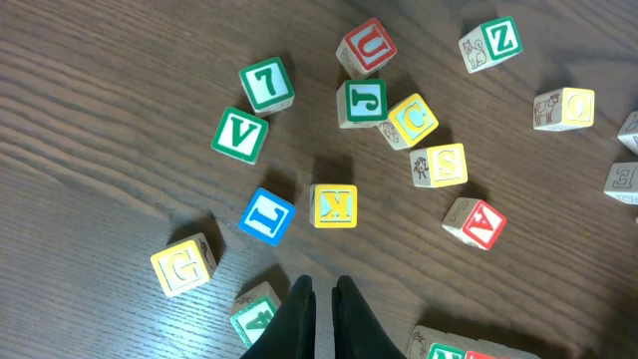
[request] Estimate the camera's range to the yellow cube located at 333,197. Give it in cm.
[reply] 22.6 cm.
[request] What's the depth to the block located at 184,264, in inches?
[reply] 8.3 in.
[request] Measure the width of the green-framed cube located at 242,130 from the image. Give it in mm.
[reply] 31 mm.
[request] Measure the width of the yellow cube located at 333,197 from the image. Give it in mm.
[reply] 33 mm.
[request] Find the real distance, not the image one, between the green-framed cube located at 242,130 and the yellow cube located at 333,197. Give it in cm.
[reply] 7.7 cm.
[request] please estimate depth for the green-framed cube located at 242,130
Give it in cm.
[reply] 21.7 cm.
